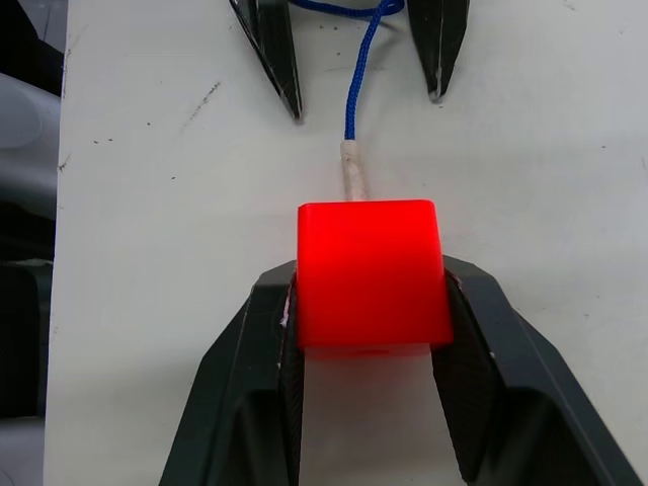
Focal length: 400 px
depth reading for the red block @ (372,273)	3 inches.
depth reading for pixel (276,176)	4 inches.
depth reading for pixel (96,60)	5 inches.
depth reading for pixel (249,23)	5 inches.
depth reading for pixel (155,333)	4 inches.
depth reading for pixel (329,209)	3 inches.
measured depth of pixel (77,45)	5 inches.
